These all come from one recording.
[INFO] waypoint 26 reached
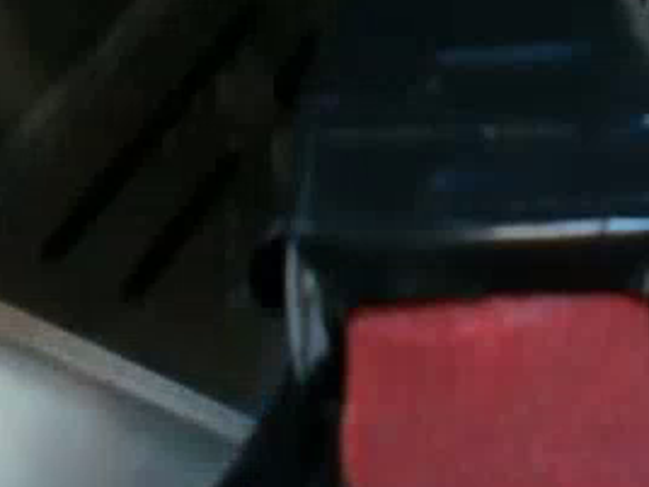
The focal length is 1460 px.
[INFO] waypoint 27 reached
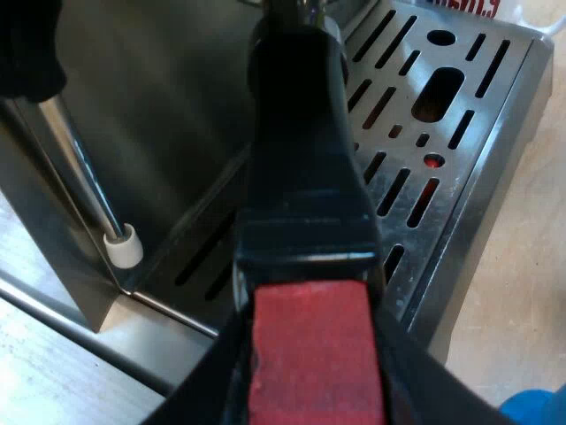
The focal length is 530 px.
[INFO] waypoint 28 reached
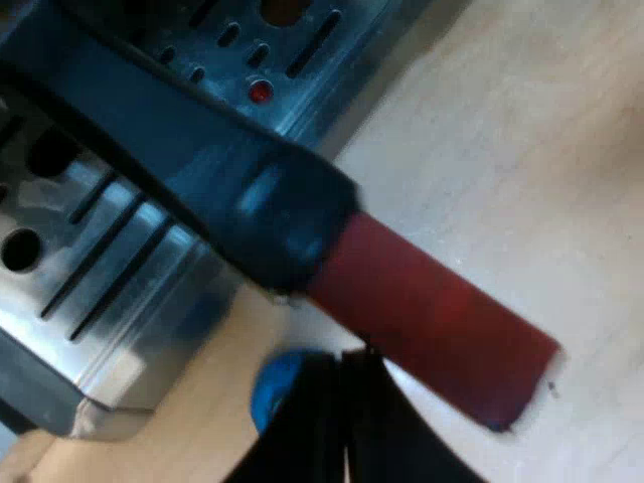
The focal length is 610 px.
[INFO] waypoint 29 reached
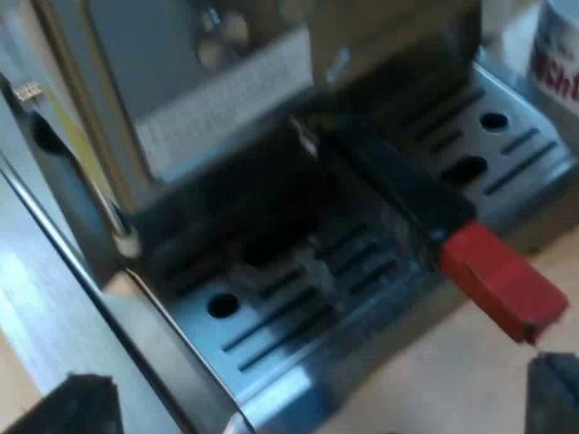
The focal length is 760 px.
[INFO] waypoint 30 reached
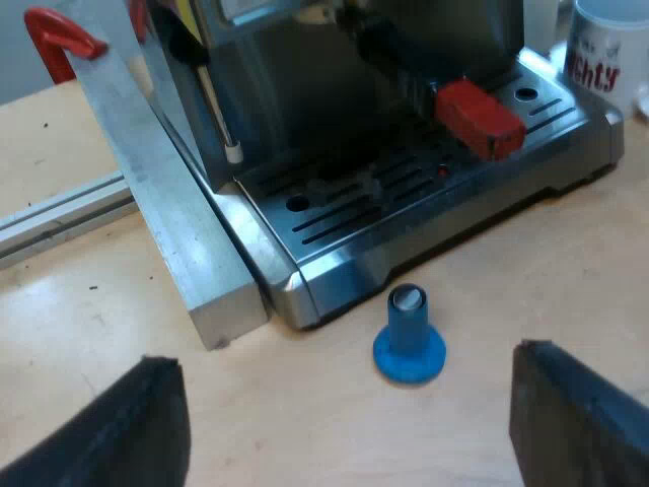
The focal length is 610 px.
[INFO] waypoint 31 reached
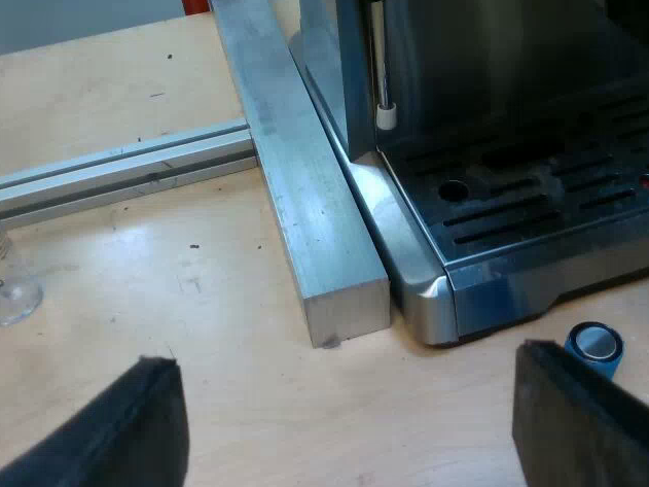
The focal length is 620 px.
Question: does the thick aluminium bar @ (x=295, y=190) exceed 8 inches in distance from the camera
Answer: yes

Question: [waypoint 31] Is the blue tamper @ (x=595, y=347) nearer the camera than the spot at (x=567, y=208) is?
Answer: yes

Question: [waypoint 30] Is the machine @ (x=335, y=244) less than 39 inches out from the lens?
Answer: yes

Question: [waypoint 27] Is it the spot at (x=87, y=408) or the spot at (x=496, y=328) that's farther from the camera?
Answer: the spot at (x=496, y=328)

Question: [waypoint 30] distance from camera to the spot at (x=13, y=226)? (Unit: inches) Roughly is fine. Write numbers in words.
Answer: twenty-one inches

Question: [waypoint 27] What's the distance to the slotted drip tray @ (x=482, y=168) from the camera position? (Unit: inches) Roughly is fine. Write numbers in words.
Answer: eleven inches

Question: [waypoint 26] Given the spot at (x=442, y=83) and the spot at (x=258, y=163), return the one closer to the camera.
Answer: the spot at (x=442, y=83)

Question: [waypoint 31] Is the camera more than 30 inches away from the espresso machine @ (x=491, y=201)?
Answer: no

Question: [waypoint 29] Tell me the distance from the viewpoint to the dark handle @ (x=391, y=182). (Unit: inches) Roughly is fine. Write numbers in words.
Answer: twelve inches

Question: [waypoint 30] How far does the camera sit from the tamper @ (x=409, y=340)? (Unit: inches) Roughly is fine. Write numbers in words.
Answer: sixteen inches

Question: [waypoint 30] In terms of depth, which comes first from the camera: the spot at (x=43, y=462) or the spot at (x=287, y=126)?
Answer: the spot at (x=43, y=462)

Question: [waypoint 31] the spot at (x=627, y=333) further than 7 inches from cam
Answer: yes

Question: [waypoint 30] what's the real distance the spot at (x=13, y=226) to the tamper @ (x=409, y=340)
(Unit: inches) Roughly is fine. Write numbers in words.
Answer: fourteen inches

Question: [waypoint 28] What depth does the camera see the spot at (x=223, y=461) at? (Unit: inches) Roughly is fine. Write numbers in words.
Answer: eleven inches

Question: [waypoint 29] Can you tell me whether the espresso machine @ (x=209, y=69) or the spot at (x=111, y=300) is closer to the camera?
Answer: the espresso machine @ (x=209, y=69)

